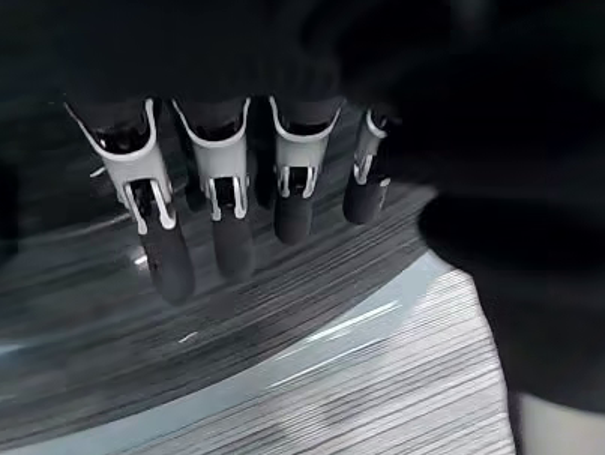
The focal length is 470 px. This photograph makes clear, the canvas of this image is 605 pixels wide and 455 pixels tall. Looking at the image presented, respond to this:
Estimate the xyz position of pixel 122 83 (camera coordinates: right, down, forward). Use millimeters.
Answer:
(-37, -29, 100)

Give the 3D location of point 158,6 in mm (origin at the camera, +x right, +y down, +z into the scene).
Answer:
(-24, -36, 83)

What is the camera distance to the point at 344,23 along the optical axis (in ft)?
0.280

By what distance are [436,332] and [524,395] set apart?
418mm

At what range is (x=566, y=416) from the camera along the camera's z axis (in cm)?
11.6

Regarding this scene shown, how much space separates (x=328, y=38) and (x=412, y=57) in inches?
0.59

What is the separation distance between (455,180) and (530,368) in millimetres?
54

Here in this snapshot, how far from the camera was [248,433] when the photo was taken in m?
0.451

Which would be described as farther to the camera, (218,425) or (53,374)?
(218,425)

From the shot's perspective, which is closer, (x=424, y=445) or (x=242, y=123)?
(x=242, y=123)

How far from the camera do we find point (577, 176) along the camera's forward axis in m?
0.082

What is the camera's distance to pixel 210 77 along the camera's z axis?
10.0 centimetres

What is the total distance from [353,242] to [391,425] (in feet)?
0.923

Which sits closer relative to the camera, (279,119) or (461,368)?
(279,119)

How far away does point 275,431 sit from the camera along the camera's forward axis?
1.489ft

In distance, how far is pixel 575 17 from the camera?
7.2cm

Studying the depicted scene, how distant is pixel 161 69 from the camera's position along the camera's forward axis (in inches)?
3.86

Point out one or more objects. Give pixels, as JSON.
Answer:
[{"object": "dark curved glass", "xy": [3, 331]}]
